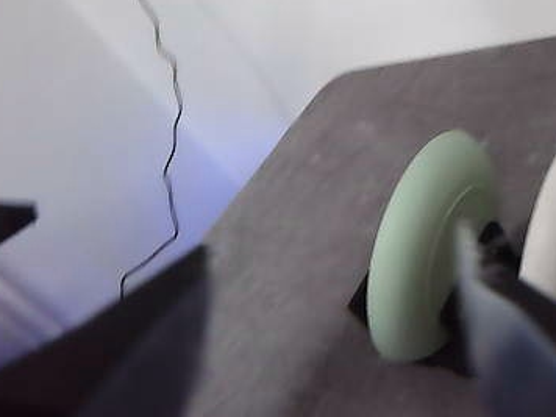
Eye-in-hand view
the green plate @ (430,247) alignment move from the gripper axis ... right: 3 inches, down: 8 inches
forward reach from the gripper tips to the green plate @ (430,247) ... 13 inches
